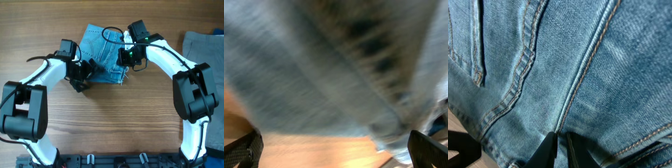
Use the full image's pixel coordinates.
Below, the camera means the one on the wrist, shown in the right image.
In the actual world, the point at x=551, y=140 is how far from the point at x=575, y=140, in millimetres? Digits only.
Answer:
12
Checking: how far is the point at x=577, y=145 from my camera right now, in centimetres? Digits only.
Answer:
7.2
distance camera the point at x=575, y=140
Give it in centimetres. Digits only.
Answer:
7.9
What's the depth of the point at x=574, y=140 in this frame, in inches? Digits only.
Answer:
3.1
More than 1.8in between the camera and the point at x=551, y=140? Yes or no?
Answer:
Yes
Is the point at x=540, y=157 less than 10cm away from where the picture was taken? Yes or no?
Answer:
Yes
